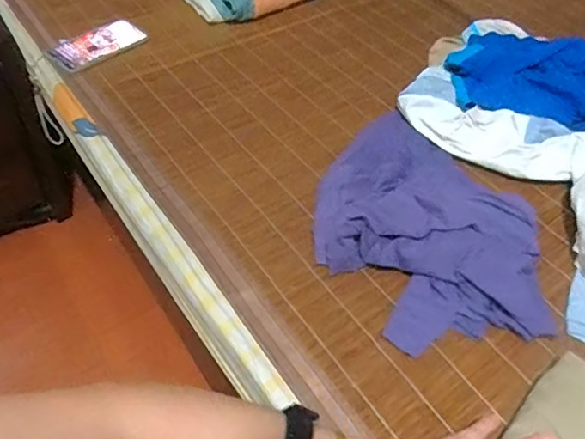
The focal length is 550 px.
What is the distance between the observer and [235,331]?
59.4cm

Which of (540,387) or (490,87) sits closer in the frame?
(540,387)

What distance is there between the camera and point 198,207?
70.3 cm

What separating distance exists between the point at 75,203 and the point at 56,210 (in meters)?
0.043

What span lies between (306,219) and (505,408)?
0.988 feet

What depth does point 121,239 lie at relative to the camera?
118.8 centimetres

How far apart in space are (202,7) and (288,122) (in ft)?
1.144

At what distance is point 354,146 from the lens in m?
0.776

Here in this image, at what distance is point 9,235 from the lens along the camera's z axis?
3.974ft

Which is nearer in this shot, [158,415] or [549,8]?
[158,415]

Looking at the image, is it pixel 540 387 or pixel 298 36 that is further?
pixel 298 36

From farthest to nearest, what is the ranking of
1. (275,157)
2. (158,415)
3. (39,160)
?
(39,160) > (275,157) > (158,415)

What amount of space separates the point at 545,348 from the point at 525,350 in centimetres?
2.1

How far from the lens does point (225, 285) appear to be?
62.2cm

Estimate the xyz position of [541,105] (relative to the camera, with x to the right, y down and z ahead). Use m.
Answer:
(0.378, -0.174, 0.820)

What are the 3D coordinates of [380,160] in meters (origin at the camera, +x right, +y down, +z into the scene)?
(0.121, -0.083, 0.754)

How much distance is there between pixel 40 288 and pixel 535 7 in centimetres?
122.5

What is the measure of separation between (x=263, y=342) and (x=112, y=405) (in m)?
0.246

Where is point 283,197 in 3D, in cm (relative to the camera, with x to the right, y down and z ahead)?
(-1.2, -3.0, 72.1)

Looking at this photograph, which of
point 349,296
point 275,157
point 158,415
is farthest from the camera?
point 275,157

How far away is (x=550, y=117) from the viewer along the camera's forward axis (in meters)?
0.802

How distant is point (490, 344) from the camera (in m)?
0.600

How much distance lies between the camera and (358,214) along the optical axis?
0.632 m
